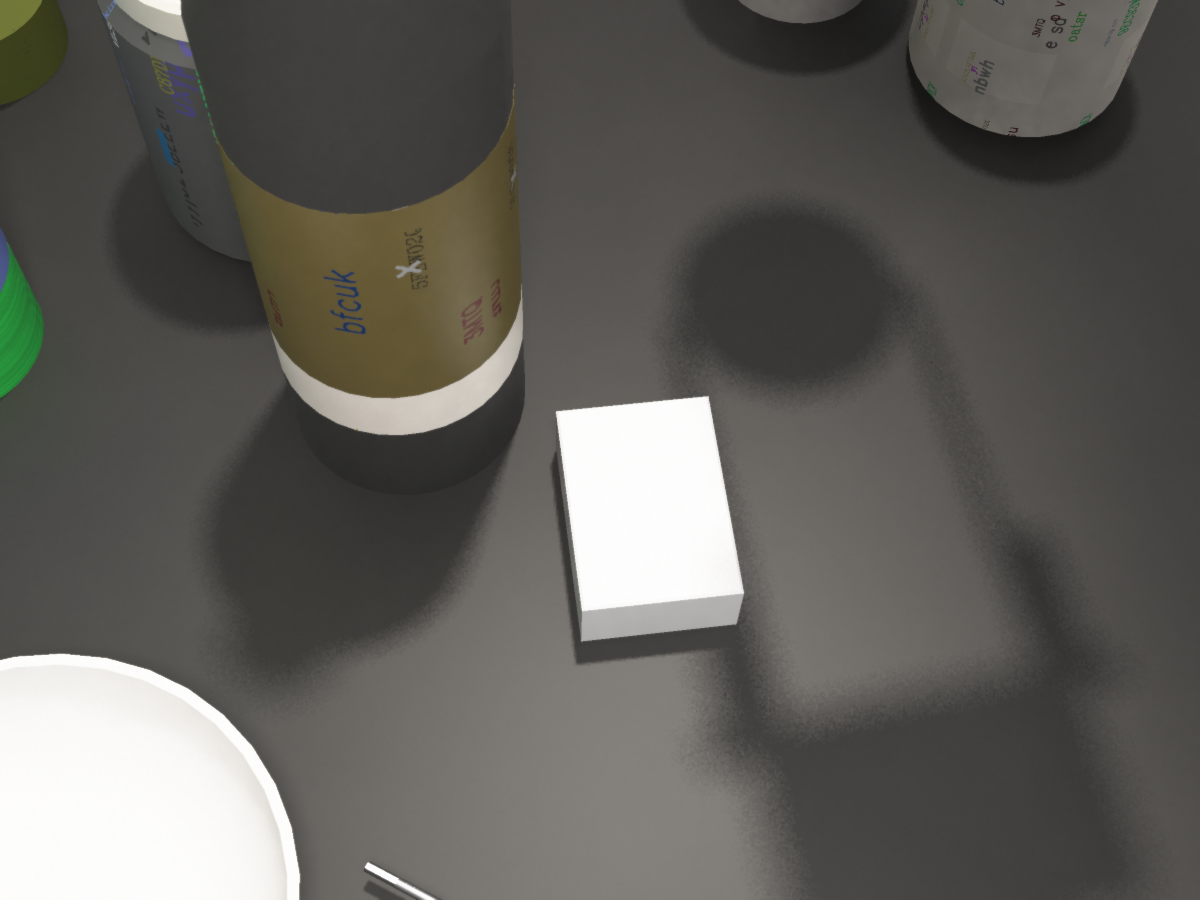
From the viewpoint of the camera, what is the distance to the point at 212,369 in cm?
55.0

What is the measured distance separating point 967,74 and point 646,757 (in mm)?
266

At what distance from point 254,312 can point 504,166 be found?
170 millimetres

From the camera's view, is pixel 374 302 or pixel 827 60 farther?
pixel 827 60

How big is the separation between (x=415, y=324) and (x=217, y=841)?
6.09 inches

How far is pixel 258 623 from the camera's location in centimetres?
50.8

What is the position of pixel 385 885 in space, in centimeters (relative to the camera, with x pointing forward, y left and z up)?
(47.1, 6.1, -12.4)

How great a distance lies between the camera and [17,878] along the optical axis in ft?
1.529

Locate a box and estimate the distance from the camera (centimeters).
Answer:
(647, 519), 49.9 centimeters

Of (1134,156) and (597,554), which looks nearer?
(597,554)

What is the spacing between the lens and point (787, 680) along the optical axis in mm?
503

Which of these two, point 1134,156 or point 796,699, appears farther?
point 1134,156

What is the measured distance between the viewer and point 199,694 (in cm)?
49.7

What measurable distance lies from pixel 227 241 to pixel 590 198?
0.416 feet

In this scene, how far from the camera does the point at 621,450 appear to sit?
1.673ft

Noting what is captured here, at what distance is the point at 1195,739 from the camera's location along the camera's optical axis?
1.630 ft

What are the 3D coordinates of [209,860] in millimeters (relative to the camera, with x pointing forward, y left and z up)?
(464, 109, -115)

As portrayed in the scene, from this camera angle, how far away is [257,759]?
44.1 centimetres
